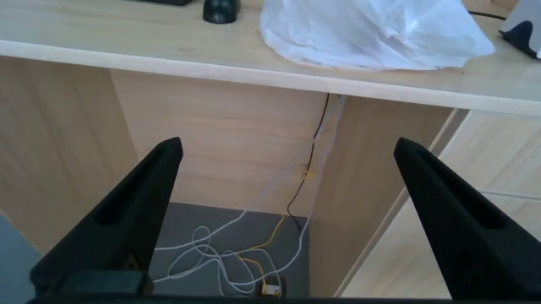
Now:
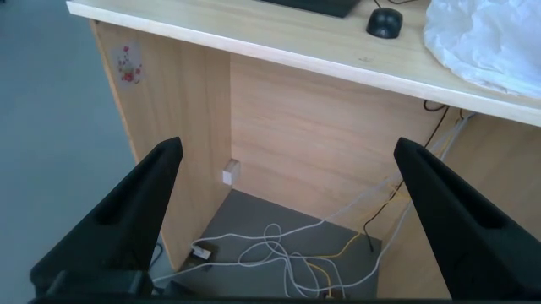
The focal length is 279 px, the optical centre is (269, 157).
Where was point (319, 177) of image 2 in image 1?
[234, 171]
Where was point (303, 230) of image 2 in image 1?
[232, 226]
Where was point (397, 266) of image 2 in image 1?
[319, 240]
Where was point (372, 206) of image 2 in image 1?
[290, 188]
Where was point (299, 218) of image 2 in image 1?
[223, 214]
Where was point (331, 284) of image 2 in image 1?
[264, 272]
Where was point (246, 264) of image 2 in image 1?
[176, 276]
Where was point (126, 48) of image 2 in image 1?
out of view
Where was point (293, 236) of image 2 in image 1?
[222, 234]
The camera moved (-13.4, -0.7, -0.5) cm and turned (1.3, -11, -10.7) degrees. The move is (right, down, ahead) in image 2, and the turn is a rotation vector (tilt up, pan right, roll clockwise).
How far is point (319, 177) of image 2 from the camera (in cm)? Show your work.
Same point in image 1: (234, 171)
Lens distortion: small
Without the rotation = (234, 171) rotated by (-1.3, 11, 10.7) degrees = (285, 176)
Parallax in x = 285 - 319 = -34 px
Pixels from centre = 285 - 269 = 16 px
Depth = (focal length × move right - pixels from centre × move ahead) / parallax = (279 × (-13.4) - 16 × (-0.5)) / (-34) = (-3738.6 - (-8)) / (-34) = -3730.6 / (-34) = 109.7 cm
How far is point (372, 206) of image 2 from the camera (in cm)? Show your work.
Same point in image 1: (290, 188)
Lens distortion: small
Without the rotation = (290, 188) rotated by (-1.3, 11, 10.7) degrees = (338, 204)
Parallax in x = 338 - 372 = -34 px
Pixels from centre = 338 - 269 = 69 px
Depth = (focal length × move right - pixels from centre × move ahead) / parallax = (279 × (-13.4) - 69 × (-0.5)) / (-34) = (-3738.6 - (-34.5)) / (-34) = -3704.1 / (-34) = 108.9 cm
